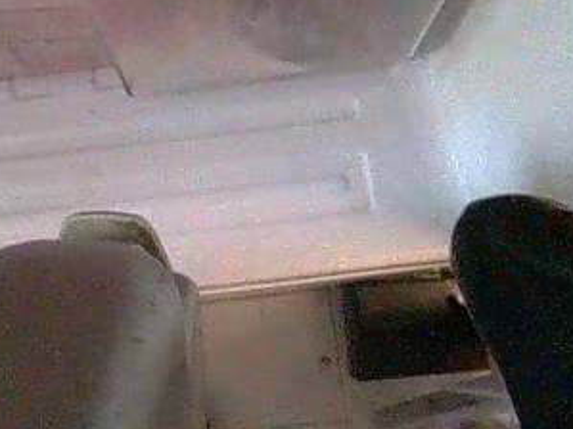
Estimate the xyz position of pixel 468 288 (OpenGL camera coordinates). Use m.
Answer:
(0.023, -0.009, -0.105)

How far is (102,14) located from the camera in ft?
1.196

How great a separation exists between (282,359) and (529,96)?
270mm

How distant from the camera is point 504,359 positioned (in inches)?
3.86

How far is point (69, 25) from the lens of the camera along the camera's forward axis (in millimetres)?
380

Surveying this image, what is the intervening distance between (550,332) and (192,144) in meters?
0.404

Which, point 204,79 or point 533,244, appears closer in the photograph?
point 533,244

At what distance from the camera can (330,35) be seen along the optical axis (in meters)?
0.426

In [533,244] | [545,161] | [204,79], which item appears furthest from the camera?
[204,79]

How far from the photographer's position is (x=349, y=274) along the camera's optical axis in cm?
48.3

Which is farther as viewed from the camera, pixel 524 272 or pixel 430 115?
pixel 430 115

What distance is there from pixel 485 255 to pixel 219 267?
0.381 metres

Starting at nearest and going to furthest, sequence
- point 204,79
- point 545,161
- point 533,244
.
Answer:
1. point 533,244
2. point 545,161
3. point 204,79

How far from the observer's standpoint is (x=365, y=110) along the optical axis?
483 mm

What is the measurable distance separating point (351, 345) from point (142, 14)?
0.295m

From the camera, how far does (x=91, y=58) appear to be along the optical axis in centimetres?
43.6

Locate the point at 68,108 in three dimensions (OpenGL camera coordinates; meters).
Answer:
(-0.138, 0.067, -0.472)

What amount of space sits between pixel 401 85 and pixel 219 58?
0.390ft

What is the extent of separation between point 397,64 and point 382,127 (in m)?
0.039

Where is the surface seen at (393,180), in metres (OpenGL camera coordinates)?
(0.062, 0.021, -0.479)

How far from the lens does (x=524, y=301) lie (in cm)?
9.1

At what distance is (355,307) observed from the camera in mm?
551

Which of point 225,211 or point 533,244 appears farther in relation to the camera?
point 225,211
